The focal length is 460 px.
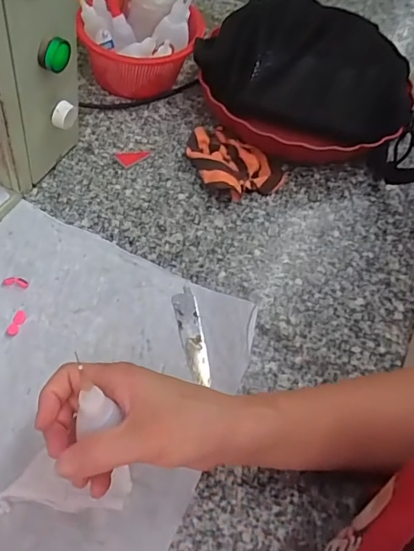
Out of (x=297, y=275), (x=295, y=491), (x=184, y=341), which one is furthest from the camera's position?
(x=297, y=275)

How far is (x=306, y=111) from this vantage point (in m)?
0.57

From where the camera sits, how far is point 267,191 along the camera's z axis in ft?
1.75

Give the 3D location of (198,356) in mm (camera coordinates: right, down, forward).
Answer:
(-11, 70, 417)

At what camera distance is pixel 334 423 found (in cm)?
32.4

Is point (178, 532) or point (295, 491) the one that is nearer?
point (178, 532)

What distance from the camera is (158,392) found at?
281mm

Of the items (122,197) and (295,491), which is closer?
(295,491)

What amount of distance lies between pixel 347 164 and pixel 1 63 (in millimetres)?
403

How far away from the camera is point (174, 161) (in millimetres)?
533

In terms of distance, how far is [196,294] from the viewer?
44.8 cm

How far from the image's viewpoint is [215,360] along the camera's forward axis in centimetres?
41.8

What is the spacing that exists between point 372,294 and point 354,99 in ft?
0.77

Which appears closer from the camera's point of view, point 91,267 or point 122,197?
point 91,267

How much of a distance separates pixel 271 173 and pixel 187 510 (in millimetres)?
351

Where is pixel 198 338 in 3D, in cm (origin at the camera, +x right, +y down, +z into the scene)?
(-1.2, 5.6, 42.5)

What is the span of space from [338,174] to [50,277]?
34.9 cm

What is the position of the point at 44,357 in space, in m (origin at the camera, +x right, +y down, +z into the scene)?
(-0.141, 0.070, 0.382)

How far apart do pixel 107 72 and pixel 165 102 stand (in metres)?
0.09

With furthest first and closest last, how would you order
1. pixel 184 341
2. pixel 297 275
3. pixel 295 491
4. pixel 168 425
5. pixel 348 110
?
1. pixel 348 110
2. pixel 297 275
3. pixel 184 341
4. pixel 295 491
5. pixel 168 425

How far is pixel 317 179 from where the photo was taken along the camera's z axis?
1.847 feet

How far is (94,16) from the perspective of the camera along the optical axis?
0.51 m

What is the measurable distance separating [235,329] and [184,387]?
146 millimetres
